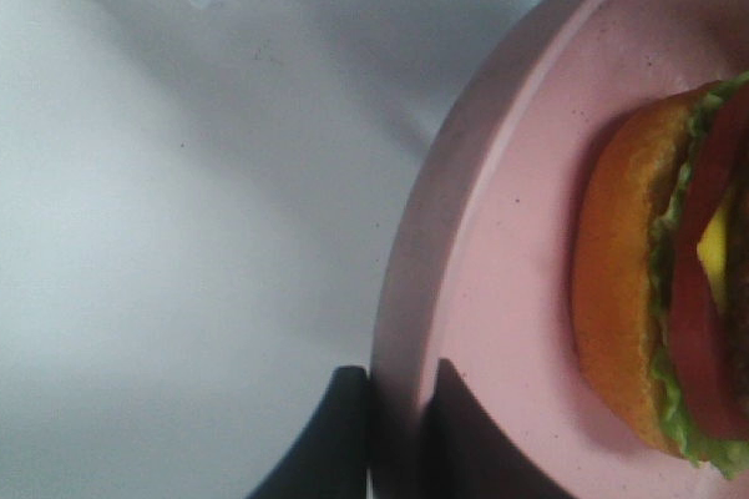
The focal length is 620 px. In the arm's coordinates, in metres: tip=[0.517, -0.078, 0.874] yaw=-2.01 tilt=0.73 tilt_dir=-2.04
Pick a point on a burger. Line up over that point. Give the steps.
Burger: at (661, 307)
Spot straight below the gripper: (126, 236)
Gap right in the picture: about 0.067 m
Gap up in the picture: about 0.007 m (measured in the arm's xy plane; from this camera angle, the point appears below the landing spot)
Picture right, in the arm's axes = (cos(yaw), sin(yaw)) = (cos(-2.01), sin(-2.01)) = (-0.425, -0.905)
Picture up, in the arm's axes = (-sin(yaw), cos(yaw)) = (0.905, -0.425)
Move = gap right * picture right + gap up * picture up = 0.067 * (-0.425, -0.905) + 0.007 * (0.905, -0.425) = (-0.022, -0.064) m
Target = tip + move = (0.517, -0.078) + (-0.022, -0.064) = (0.495, -0.142) m
Length of the move = sqrt((-0.022)^2 + (-0.064)^2) = 0.068 m
Lined up before the move (within 0.02 m)? 0.068 >= 0.02, so no
